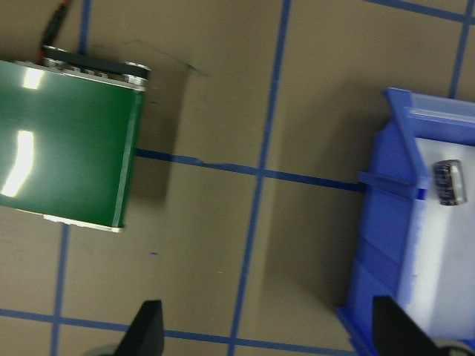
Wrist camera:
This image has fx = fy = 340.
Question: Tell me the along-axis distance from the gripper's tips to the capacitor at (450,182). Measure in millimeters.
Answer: 293

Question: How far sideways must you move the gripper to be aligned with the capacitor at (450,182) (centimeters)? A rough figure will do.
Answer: 26 right

